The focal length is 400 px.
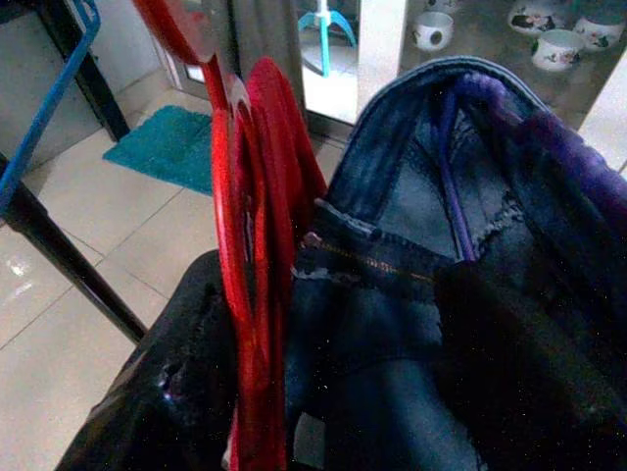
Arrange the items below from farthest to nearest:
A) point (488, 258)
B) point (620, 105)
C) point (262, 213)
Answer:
1. point (620, 105)
2. point (488, 258)
3. point (262, 213)

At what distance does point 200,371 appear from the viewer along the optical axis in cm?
6.3

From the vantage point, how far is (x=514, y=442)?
0.221 ft

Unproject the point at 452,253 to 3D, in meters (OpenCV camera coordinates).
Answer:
(0.052, 0.008, 0.147)

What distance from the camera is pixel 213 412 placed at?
0.07 meters

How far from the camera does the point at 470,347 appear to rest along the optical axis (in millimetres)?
83

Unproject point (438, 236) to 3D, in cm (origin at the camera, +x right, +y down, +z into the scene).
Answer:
(4.7, 0.2, 14.8)

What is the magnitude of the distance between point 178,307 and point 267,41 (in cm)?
91.6

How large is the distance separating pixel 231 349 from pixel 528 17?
24.47 inches

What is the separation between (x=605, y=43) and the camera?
0.47 meters

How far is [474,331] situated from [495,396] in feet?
0.04

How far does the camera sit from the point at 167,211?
1.04 m

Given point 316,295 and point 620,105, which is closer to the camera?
point 316,295

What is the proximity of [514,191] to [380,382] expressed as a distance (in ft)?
0.27

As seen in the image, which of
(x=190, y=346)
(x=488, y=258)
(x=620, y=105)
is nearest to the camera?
(x=190, y=346)

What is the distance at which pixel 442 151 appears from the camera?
14.4 cm

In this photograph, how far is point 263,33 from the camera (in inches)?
33.97

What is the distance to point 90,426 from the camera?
5.5cm

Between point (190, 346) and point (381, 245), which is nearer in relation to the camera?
point (190, 346)

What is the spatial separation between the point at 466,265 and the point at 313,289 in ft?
0.19

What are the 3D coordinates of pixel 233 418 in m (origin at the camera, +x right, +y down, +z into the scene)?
(-0.014, 0.034, 0.073)

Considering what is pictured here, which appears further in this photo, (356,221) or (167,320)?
(356,221)

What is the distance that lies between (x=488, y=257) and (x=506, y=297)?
7.4 cm
